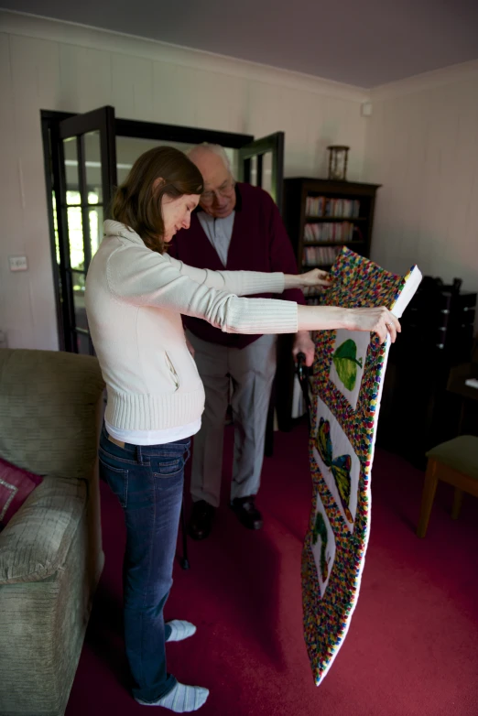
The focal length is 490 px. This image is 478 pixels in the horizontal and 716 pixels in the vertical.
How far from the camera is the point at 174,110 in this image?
303 centimetres

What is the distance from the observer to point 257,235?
209cm

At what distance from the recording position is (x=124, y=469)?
122 cm

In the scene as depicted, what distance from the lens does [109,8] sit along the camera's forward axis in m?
2.34

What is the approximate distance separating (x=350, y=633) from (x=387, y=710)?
295 millimetres

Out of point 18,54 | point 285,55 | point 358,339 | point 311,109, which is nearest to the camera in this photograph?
point 358,339

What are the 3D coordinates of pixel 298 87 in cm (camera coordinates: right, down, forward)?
(42, -194, 347)

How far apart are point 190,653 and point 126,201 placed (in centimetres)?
147

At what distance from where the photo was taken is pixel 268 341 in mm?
2166

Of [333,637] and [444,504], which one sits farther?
[444,504]

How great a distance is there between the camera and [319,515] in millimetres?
1654

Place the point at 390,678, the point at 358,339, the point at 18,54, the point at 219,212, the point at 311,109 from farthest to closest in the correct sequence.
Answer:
1. the point at 311,109
2. the point at 18,54
3. the point at 219,212
4. the point at 390,678
5. the point at 358,339

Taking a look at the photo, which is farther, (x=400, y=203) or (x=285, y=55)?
(x=400, y=203)

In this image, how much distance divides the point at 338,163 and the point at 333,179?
14.7 inches

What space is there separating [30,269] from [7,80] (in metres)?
0.98

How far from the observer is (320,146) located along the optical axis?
372cm

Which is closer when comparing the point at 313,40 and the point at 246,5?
the point at 246,5

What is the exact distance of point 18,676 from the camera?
1.28 metres

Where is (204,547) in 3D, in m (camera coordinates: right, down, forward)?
(-0.16, 0.85, 2.19)

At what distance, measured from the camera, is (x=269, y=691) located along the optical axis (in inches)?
60.0

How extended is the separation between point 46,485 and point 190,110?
8.33ft

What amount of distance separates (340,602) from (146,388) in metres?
0.78

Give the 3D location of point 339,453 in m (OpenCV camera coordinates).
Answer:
(0.29, 0.27, 1.39)
